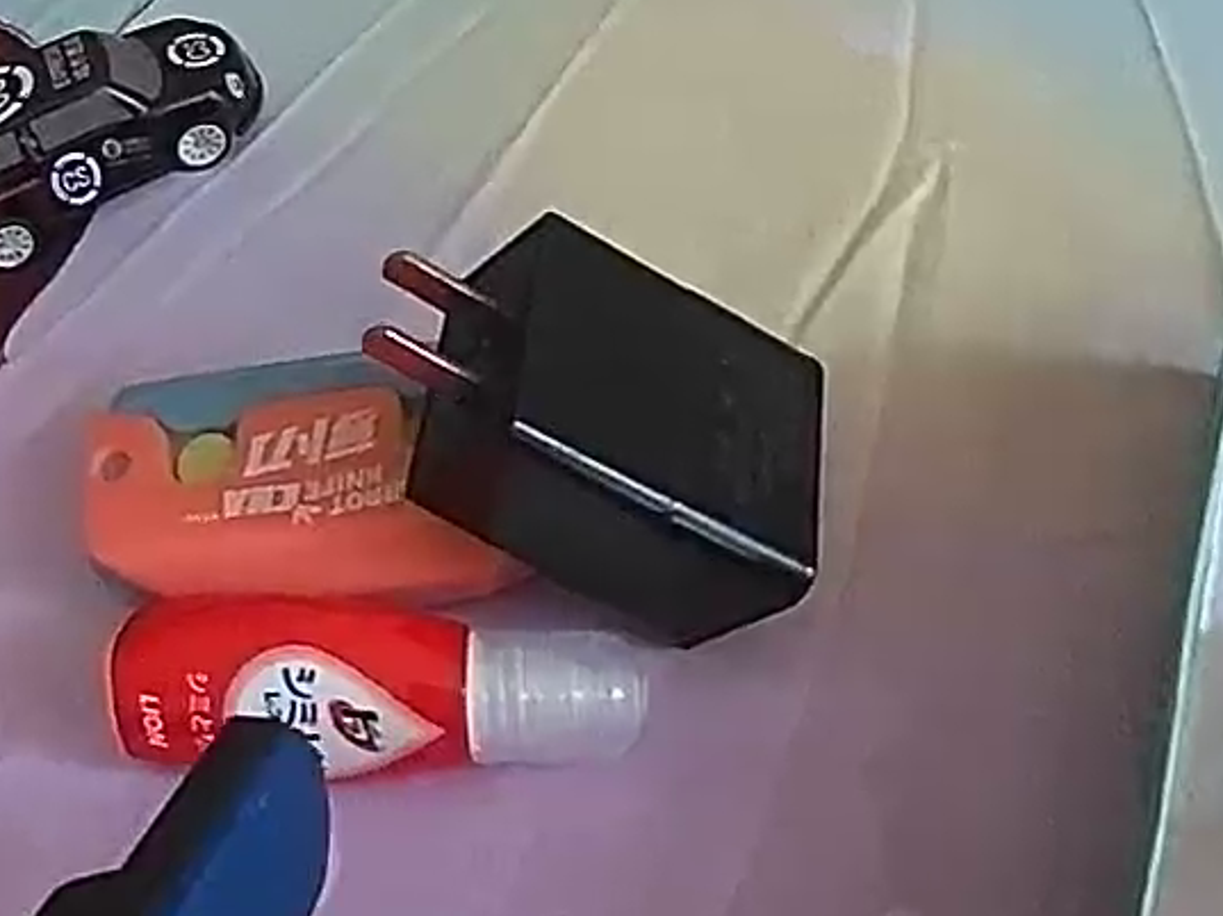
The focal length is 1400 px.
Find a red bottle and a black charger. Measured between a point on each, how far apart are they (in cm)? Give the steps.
Red bottle: pixel (392, 689), depth: about 17.9 cm
Black charger: pixel (609, 422), depth: about 17.8 cm
Offset across the image: about 4.7 cm
Depth offset = 17.9 - 17.8 = 0.1 cm
Distance = sqrt(offset across the image^2 + depth offset^2) = sqrt(4.7^2 + 0.1^2) = 4.7 cm
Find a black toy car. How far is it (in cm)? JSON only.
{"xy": [89, 115], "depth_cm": 23.6}
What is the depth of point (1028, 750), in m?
0.19
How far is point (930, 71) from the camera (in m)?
0.28
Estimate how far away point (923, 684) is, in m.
0.20
